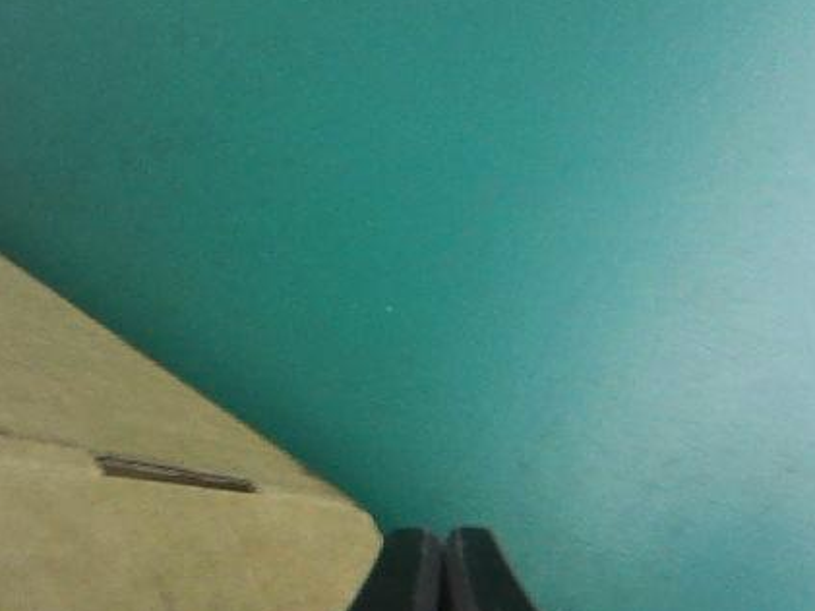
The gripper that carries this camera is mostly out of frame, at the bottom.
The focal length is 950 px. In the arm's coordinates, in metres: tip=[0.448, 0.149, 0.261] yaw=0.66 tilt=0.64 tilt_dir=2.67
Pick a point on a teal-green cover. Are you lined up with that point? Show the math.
Teal-green cover: pixel (684, 217)
Where the gripper would land if it went straight down: (606, 572)
Error right in the image ≈ 0.026 m
Error up in the image ≈ 0.108 m
Image right, in the arm's axes = (cos(yaw), sin(yaw)) = (cos(0.66), sin(0.66)) = (0.790, 0.613)
Image up, in the arm's axes = (-sin(yaw), cos(yaw)) = (-0.613, 0.790)
Move = error right × image right + error up × image up = 0.026 × (0.790, 0.613) + 0.108 × (-0.613, 0.790) = (-0.046, 0.101) m
Target = tip + move = (0.448, 0.149) + (-0.046, 0.101) = (0.402, 0.250) m
Distance to move = √((-0.046)² + 0.101²) = 0.111 m
Lined up (within 0.02 m)? 0.111 ≥ 0.02, so no
